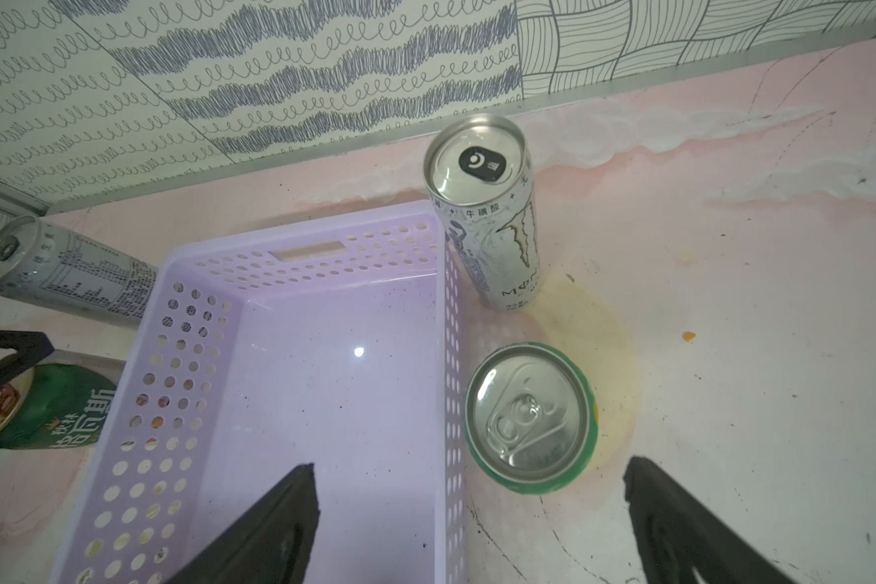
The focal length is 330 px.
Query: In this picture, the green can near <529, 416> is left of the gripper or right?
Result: right
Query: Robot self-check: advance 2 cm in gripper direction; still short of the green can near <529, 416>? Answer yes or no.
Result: yes
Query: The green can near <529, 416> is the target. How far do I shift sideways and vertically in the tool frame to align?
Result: right 2.6 cm; down 2.4 cm
